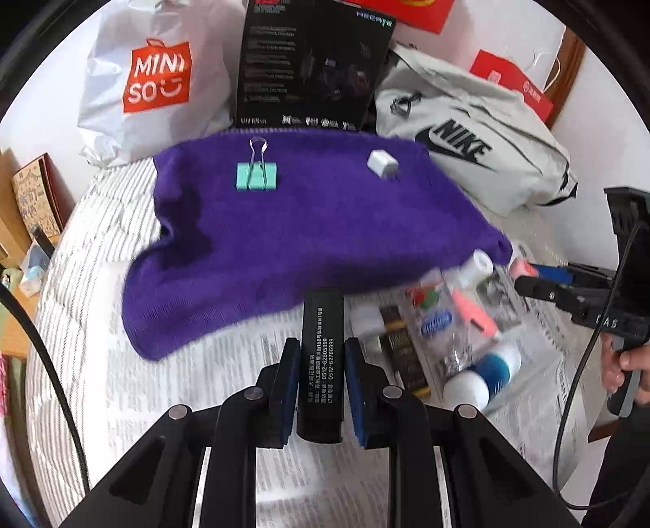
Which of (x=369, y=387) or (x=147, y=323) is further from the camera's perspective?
(x=147, y=323)

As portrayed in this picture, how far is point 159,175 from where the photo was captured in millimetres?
197

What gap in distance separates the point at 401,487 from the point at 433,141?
421 millimetres

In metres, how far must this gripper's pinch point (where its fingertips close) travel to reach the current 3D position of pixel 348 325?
0.057

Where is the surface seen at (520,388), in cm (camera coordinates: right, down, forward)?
(19.1, 10.2, 16.5)

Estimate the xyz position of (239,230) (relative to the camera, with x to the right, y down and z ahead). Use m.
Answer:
(-0.072, -0.046, 0.209)

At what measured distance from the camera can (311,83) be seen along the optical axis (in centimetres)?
28.1

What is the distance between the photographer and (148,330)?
0.425 ft

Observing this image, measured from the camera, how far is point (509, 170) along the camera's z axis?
0.275 metres

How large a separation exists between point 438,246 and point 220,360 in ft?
0.638

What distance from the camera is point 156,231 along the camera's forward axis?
19.8cm

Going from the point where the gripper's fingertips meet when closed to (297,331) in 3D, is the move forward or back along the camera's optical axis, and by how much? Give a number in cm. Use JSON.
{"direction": "forward", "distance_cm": 4.4}

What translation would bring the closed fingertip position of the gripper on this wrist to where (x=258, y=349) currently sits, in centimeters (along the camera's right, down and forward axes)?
(-4.2, 1.2, 3.2)

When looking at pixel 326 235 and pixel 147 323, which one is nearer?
pixel 147 323

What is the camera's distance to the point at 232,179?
24.2 centimetres

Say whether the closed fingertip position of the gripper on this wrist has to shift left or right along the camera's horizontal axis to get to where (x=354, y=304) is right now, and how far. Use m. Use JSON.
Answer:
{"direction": "right", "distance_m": 0.026}

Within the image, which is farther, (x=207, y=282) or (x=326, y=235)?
(x=326, y=235)

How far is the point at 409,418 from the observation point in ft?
0.212

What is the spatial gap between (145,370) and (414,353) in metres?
0.196

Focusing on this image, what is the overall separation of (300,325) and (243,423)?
4.55 inches

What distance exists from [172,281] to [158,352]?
0.168 ft

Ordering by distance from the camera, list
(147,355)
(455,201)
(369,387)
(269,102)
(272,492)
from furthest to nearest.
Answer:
1. (269,102)
2. (455,201)
3. (147,355)
4. (272,492)
5. (369,387)

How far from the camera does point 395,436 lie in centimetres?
6.1

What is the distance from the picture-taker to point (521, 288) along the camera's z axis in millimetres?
167

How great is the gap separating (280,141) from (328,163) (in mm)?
66

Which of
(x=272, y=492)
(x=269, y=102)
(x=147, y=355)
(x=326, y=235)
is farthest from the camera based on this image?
(x=269, y=102)

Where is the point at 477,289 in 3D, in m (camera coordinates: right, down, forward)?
(0.170, 0.008, 0.233)
